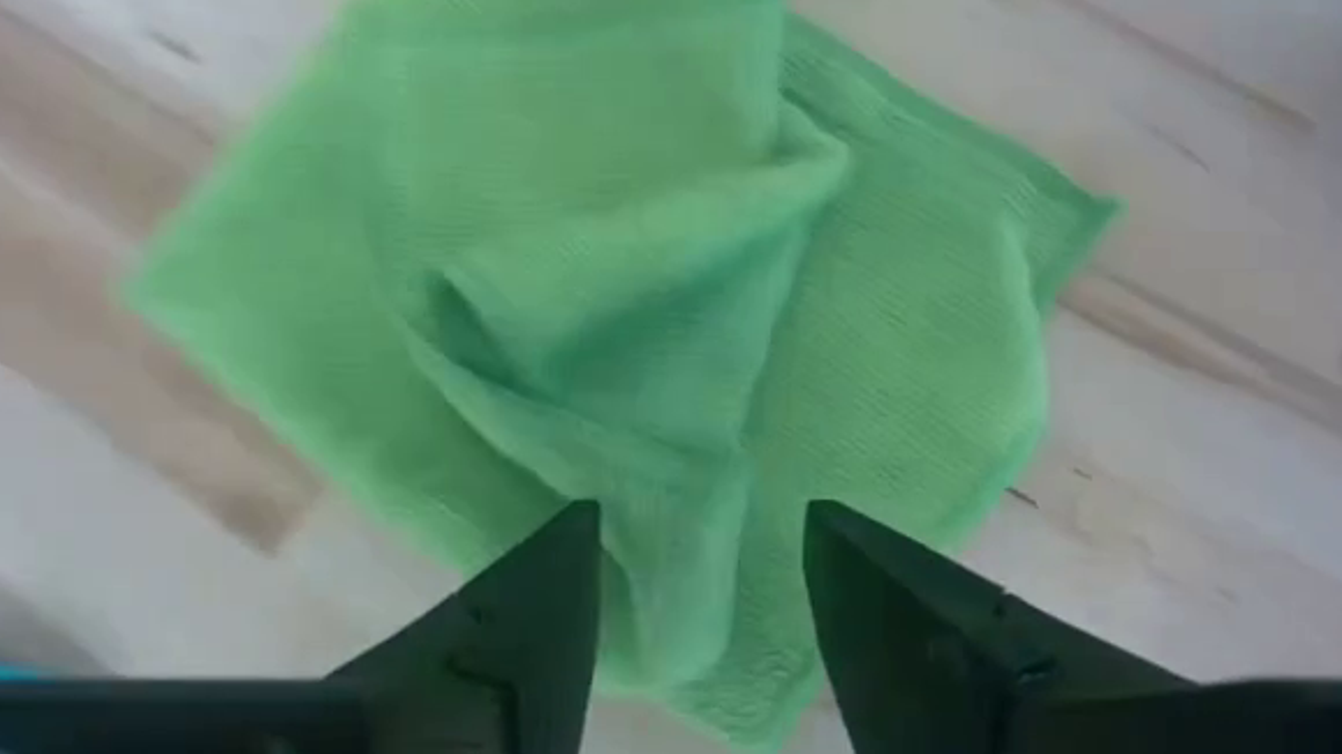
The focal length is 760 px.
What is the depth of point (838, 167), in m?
0.172
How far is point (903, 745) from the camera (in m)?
0.075
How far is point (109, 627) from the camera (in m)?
0.180
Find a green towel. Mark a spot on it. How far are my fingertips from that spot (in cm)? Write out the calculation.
Where the fingertips would meet: at (709, 524), depth: about 10.9 cm
Green towel: at (600, 255), depth: about 16.2 cm
Ahead = object depth - fingertip depth = 16.2 - 10.9 = 5.3 cm
Right of the fingertips: about -1.8 cm
Down from the fingertips: about -4.9 cm
Distance = sqrt(ahead^2 + right^2 + down^2) = sqrt(5.3^2 + (-1.8)^2 + (-4.9)^2) = 7.4 cm
